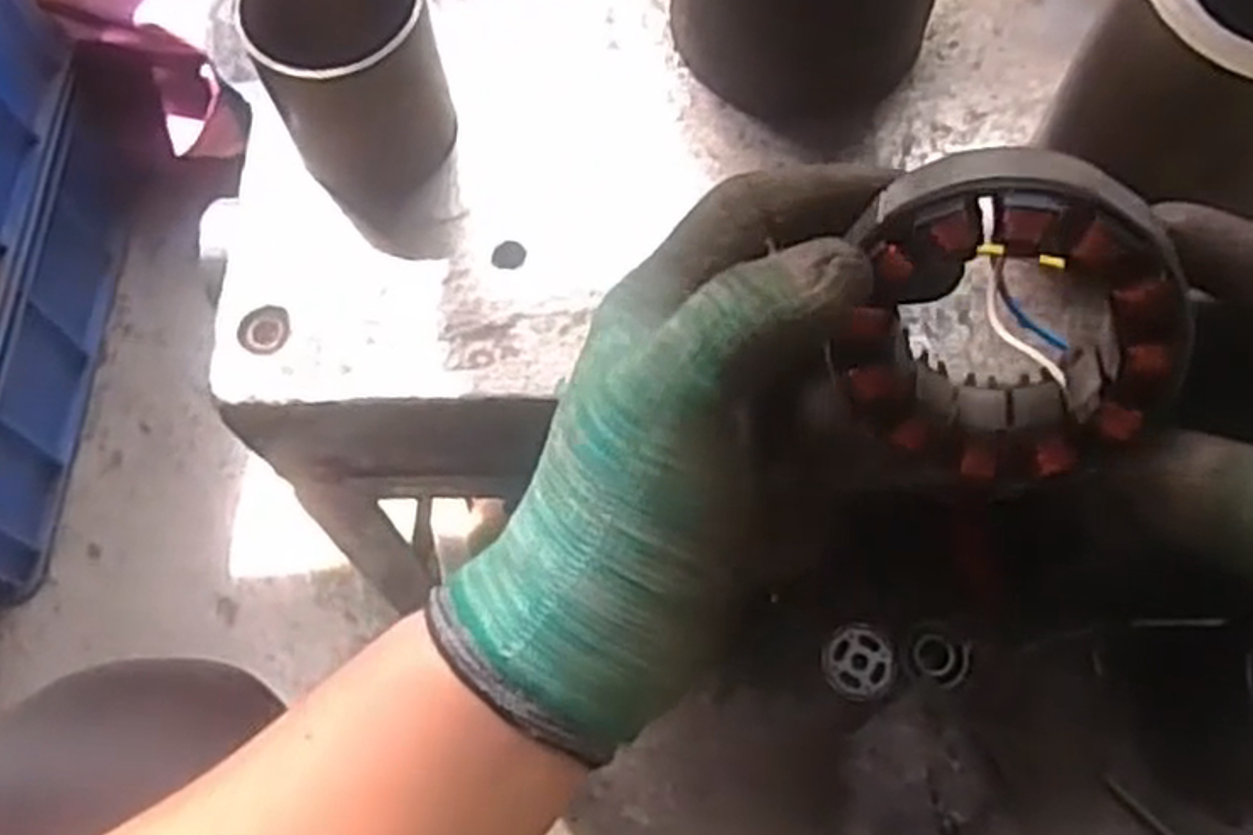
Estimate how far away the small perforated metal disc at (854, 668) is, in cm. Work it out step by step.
Opposite edges: (859, 623), (859, 703)
True size ≈ 5.8 cm
Apparent size = 703 - 623 = 80 px
Focal length ≈ 1140 px
Distance from the camera = focal length × true size / apparent size = 1140 × 5.8 / 80 = 82.7 cm
